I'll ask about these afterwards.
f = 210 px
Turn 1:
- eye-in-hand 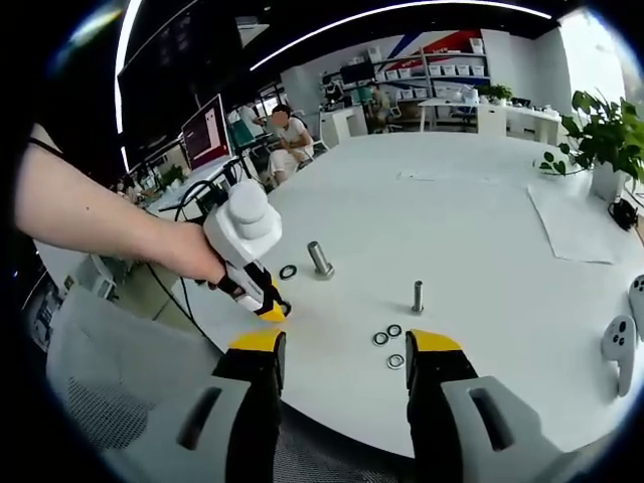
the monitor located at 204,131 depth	0.624 meters
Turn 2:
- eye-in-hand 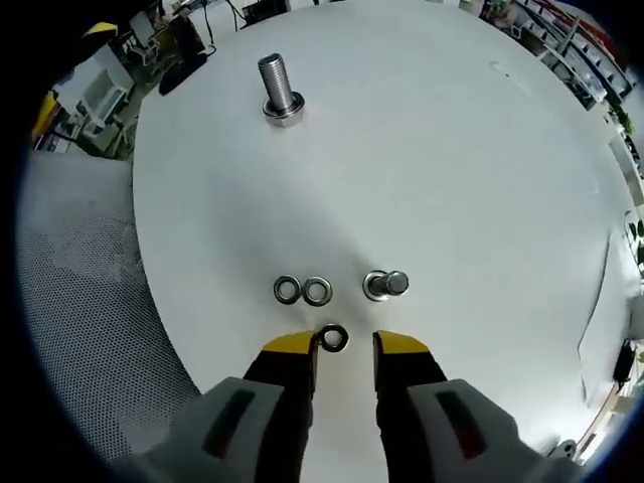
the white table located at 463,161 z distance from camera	0.154 meters
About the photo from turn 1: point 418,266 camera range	0.321 meters
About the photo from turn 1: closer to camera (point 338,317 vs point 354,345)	point 354,345
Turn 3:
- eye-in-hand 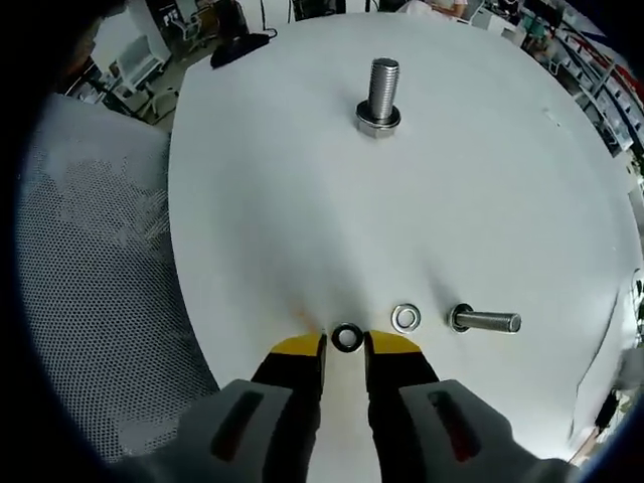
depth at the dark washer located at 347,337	0.122 meters
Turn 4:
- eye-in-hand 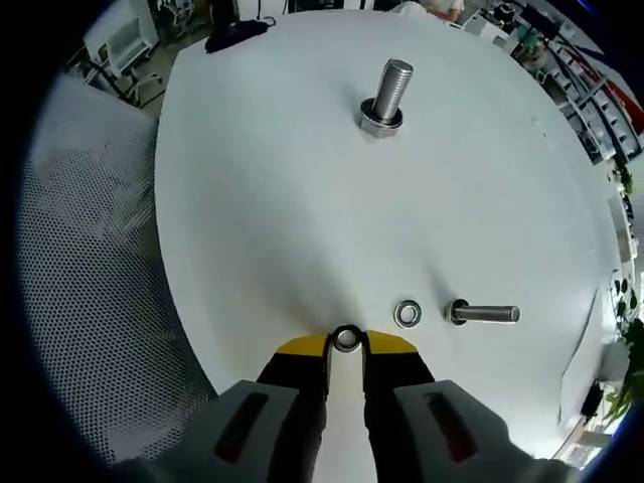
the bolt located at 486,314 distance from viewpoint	0.096 meters
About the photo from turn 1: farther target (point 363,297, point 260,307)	point 363,297
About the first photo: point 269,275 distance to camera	0.312 meters
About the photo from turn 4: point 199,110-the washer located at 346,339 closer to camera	the washer located at 346,339
